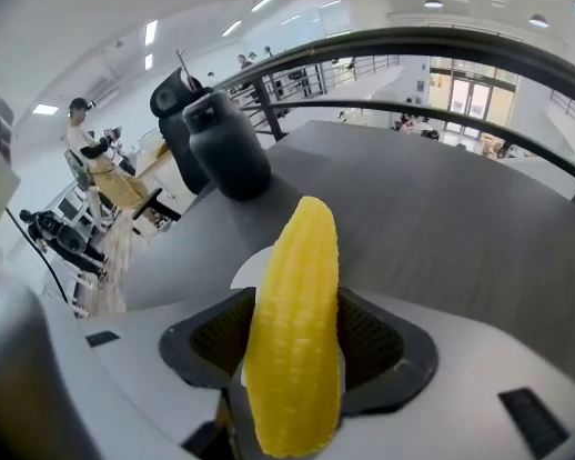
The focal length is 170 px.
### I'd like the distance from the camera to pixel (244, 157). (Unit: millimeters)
289 mm

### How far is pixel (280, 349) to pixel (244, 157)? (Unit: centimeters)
29.6 cm

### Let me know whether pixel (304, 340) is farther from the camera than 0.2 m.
no

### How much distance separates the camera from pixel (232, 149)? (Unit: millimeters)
269 mm

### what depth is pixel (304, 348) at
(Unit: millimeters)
76 mm

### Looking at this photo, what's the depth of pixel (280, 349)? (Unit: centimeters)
7.7 cm

